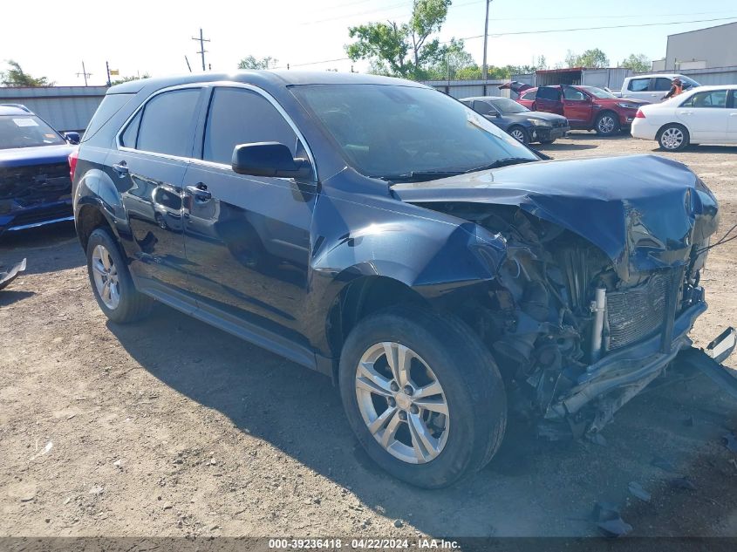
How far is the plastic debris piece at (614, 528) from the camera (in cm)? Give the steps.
Endpoints: (599, 529), (630, 525)
Real size ≈ 13.7 cm
Size in the image = √((630 − 599)² + (529 − 525)²) = 31 px
Focal length ≈ 620 px
Distance from the camera = focal length × real size / size in the image = 620 × 13.7 / 31 = 274.0 cm
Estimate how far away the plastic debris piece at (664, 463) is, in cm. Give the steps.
Endpoints: (651, 459), (676, 471)
Real size ≈ 13.6 cm
Size in the image = √((676 − 651)² + (471 − 459)²) = 28 px
Distance from the camera = focal length × real size / size in the image = 620 × 13.6 / 28 = 301.1 cm
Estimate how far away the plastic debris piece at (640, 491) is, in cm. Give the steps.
Endpoints: (628, 484), (650, 499)
Real size ≈ 12.2 cm
Size in the image = √((650 − 628)² + (499 − 484)²) = 27 px
Distance from the camera = focal length × real size / size in the image = 620 × 12.2 / 27 = 280.1 cm
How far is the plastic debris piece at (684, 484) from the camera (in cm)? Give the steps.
Endpoints: (670, 483), (694, 486)
Real size ≈ 11.6 cm
Size in the image = √((694 − 670)² + (486 − 483)²) = 24 px
Distance from the camera = focal length × real size / size in the image = 620 × 11.6 / 24 = 299.7 cm
